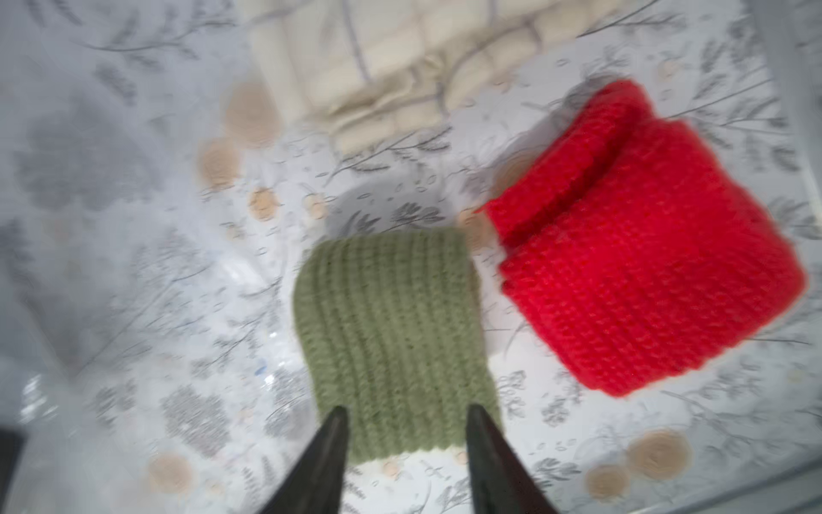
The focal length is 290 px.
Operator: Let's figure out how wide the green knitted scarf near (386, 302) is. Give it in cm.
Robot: 9.8 centimetres or so.
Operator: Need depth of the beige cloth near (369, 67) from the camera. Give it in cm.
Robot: Around 13.9 centimetres.
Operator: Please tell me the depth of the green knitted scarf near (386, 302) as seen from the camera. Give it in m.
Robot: Somewhere near 0.152 metres.
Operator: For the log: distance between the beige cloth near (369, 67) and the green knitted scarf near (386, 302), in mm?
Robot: 109 millimetres or so.
